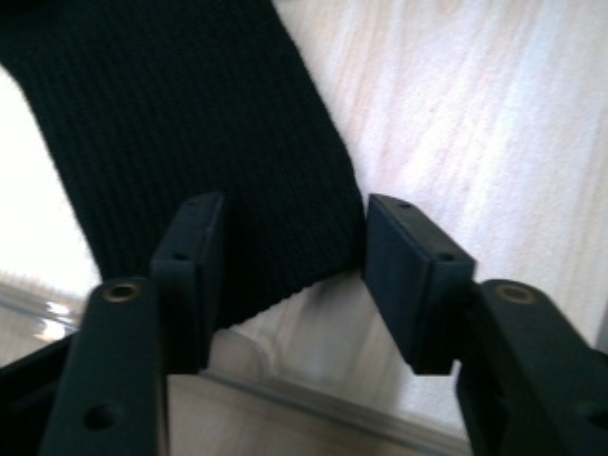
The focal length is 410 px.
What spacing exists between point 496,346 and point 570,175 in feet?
0.245

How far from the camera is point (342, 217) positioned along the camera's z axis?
108 millimetres

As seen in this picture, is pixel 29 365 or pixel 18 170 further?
pixel 18 170

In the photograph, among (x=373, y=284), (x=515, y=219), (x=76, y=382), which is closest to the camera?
(x=76, y=382)

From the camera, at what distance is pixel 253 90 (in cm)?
11.3

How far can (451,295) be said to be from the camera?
0.075 m

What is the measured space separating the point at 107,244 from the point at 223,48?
6.3 centimetres

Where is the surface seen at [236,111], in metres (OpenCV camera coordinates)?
(-0.019, -0.032, 0.113)

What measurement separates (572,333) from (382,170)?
6.2 centimetres

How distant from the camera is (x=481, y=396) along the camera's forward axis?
0.071 meters

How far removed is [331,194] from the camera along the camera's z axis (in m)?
0.112

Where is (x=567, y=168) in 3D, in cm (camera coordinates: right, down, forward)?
(7.0, -1.6, 11.7)

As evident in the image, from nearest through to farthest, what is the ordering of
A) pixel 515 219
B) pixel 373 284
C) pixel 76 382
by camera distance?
pixel 76 382, pixel 373 284, pixel 515 219

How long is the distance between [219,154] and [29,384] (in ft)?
0.233

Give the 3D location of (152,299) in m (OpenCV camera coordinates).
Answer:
(-0.025, 0.012, 0.066)

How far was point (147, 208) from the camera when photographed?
10.6 centimetres

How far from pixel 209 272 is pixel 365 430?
6.5cm

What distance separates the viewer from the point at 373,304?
0.370 ft

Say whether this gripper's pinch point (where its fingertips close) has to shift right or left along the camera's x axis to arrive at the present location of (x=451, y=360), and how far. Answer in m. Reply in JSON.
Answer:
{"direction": "right", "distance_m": 0.028}

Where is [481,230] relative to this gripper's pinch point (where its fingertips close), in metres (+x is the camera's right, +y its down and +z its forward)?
(0.048, -0.007, 0.001)

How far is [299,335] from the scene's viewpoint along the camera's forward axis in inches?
4.39

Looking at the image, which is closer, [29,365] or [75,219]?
[29,365]

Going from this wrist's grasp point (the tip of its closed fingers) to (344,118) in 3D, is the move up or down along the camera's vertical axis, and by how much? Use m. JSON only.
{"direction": "up", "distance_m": 0.038}

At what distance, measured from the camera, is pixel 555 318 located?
0.224 ft

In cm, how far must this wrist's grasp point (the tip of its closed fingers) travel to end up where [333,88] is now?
4.7

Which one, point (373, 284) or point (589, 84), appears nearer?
point (373, 284)

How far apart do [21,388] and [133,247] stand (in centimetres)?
4.5
